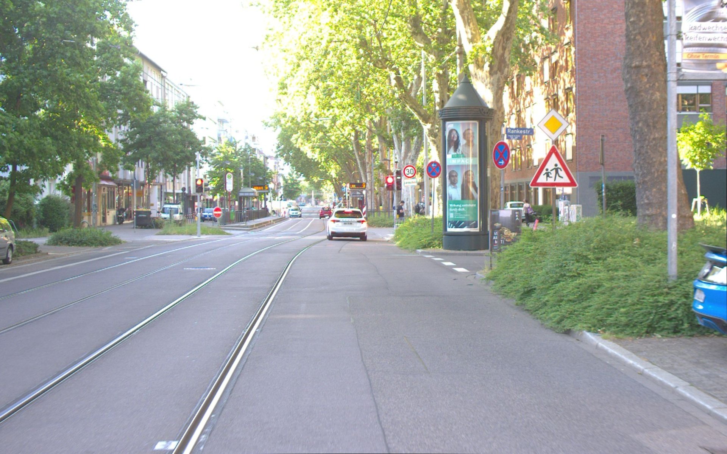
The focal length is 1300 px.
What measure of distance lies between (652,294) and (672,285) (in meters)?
0.23

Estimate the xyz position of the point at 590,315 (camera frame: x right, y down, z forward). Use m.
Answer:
(2.78, 1.12, 15.72)

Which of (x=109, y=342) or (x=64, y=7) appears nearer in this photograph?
(x=109, y=342)

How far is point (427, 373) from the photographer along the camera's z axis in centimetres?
1189

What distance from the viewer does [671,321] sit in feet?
47.6

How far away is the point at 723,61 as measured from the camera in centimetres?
1489

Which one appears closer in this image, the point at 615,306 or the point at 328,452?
the point at 328,452

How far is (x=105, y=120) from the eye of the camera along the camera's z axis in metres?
56.9

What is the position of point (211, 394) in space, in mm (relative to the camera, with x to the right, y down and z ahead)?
(-1205, 1371, 10418)

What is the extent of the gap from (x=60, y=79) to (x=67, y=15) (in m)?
2.15

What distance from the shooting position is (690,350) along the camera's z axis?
1345 centimetres

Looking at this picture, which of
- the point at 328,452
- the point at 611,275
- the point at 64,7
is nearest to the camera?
the point at 328,452

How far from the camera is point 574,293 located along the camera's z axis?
16358mm

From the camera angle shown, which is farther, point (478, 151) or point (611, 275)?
point (478, 151)

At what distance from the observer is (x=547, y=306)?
694 inches

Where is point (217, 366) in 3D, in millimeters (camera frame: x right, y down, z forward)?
(-1327, 1333, 12041)

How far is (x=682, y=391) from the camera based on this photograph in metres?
11.2

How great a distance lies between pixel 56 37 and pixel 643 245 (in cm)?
3251

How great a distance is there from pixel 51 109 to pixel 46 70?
371 cm

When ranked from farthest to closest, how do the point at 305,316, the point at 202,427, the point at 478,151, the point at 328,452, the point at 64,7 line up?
the point at 64,7 > the point at 478,151 > the point at 305,316 > the point at 202,427 > the point at 328,452

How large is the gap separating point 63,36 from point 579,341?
30922mm

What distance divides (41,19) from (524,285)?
95.4 feet

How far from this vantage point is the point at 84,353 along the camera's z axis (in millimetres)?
13257
